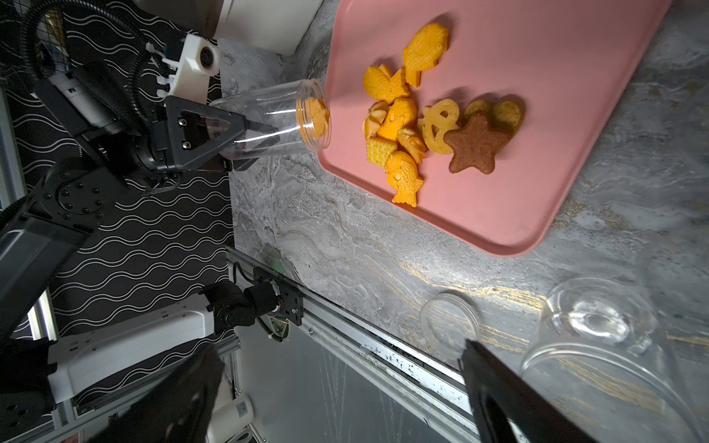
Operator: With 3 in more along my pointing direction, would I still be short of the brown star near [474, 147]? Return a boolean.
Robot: True
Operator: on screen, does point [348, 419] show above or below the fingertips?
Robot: Below
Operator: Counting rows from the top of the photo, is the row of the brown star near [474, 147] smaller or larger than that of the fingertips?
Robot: Smaller
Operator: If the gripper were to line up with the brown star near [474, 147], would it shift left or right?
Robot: Right
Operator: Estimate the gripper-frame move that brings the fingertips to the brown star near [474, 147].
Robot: Right 4.4 in, then up 1.7 in, then forward 6.1 in
